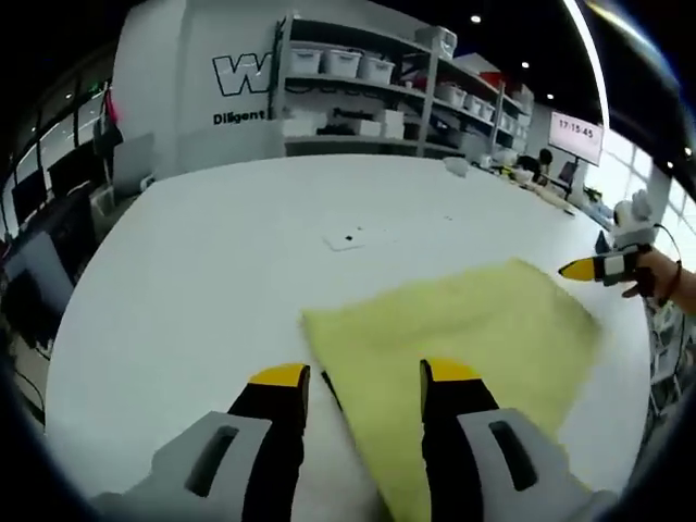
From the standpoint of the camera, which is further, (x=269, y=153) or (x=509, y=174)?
(x=509, y=174)

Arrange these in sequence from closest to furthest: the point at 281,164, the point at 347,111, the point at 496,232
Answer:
the point at 496,232, the point at 281,164, the point at 347,111

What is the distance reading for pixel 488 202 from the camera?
1.918 feet

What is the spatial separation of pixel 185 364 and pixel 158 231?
0.994 feet

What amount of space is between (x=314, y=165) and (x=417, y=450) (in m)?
0.718

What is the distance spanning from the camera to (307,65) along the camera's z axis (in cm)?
133.8

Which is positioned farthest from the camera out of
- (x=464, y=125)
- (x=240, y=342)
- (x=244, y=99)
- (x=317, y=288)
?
(x=464, y=125)

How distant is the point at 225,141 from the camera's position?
69.7 cm

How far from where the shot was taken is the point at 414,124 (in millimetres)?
2478

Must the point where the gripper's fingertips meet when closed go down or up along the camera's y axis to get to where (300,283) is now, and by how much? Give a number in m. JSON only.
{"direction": "up", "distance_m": 0.026}

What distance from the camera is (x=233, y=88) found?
153.3cm

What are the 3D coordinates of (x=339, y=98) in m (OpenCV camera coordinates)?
(-0.149, -1.814, 2.117)

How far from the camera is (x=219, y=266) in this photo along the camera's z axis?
0.254 m

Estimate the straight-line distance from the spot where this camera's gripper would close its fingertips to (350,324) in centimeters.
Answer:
8.0

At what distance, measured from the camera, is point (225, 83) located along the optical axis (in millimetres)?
1453

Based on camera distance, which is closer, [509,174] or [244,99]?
[509,174]

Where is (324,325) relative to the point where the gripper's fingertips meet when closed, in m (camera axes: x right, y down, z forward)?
(-0.023, 0.007, 0.076)

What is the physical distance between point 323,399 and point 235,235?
26.6 centimetres

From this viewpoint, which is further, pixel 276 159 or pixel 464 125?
pixel 464 125

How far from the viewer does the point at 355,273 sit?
0.270m

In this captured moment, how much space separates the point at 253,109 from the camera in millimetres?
1776

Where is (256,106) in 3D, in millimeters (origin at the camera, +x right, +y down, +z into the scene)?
(-963, -1536, 1766)

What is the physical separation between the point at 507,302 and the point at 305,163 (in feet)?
2.205

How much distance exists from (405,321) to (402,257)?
11.3cm

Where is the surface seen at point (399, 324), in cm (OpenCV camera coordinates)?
(4.4, 6.0, 20.9)

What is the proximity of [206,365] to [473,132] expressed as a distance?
4368 millimetres

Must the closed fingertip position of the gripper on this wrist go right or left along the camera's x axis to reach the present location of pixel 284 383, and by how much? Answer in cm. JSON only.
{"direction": "left", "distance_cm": 2.6}
